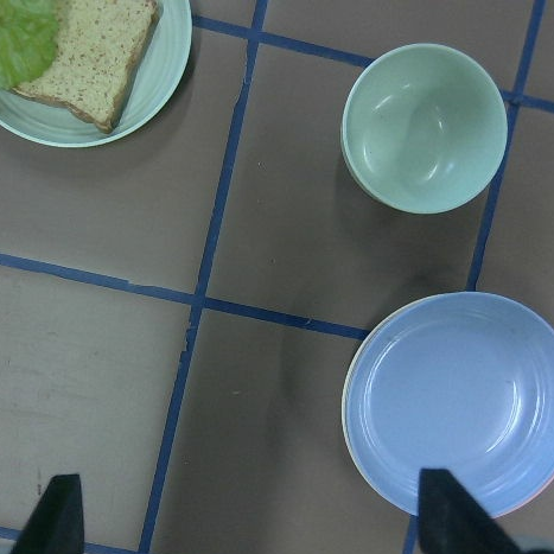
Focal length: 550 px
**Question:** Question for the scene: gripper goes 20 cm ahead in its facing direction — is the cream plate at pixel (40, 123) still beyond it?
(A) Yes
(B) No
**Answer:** (A) Yes

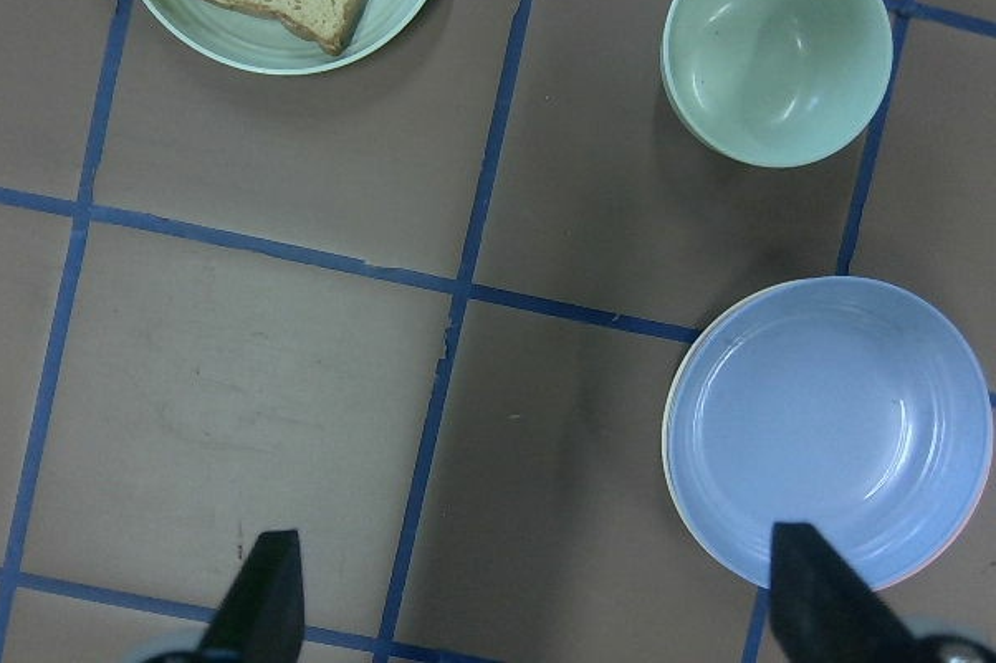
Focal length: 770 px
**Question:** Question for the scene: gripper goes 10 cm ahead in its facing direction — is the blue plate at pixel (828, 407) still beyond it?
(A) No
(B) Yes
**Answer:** (B) Yes

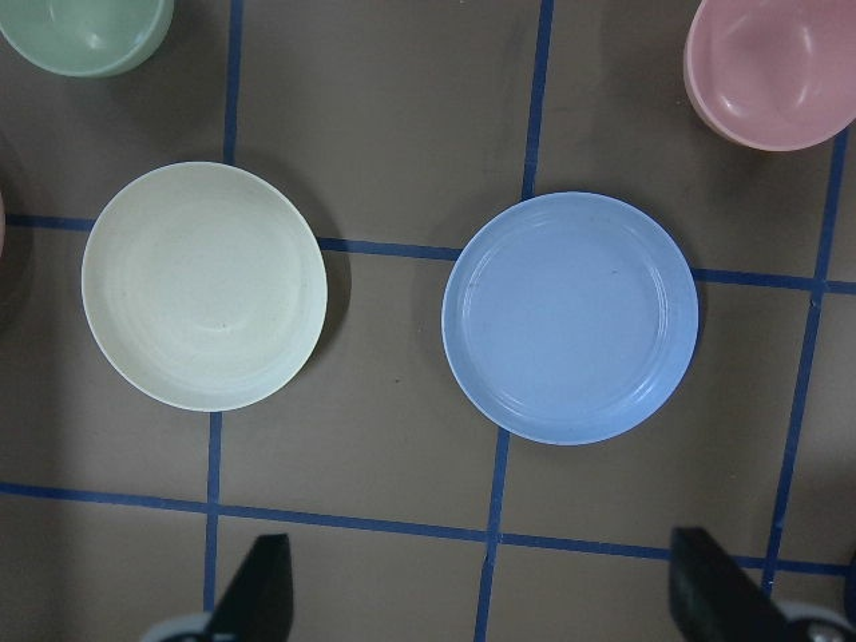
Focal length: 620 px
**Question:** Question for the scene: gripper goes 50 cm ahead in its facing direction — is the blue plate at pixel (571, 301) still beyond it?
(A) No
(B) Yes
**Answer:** (A) No

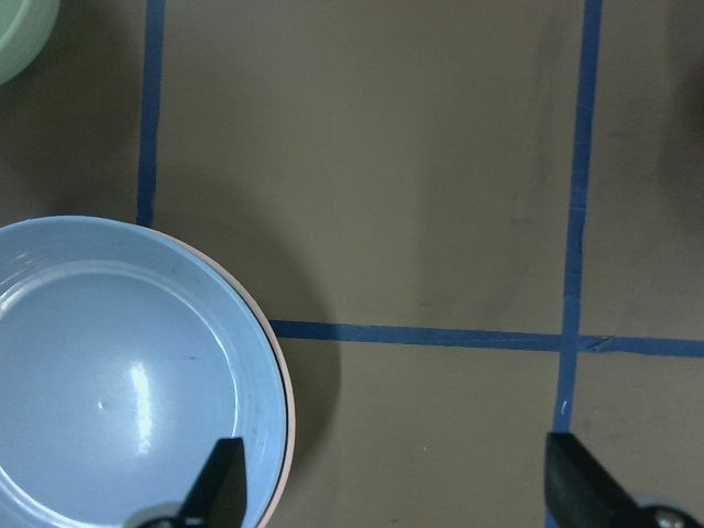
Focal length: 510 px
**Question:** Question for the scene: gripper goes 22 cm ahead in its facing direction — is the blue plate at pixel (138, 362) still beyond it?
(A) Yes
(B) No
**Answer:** (B) No

